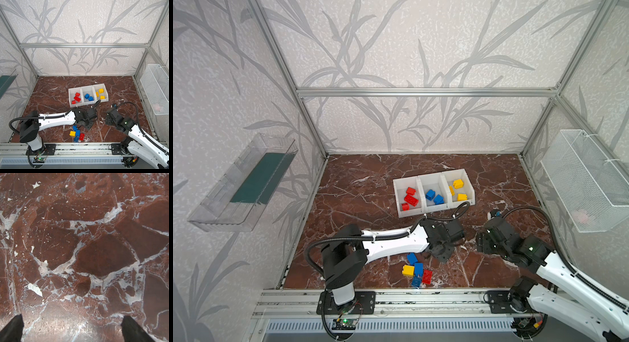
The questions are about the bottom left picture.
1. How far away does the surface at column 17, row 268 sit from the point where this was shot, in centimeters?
19.9
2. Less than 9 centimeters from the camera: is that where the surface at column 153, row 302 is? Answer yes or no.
No
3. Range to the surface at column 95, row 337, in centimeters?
19.7
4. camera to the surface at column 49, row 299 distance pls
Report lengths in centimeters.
19.8
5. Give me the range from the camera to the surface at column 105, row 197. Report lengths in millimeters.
204
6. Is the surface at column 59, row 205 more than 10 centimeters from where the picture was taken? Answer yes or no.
Yes
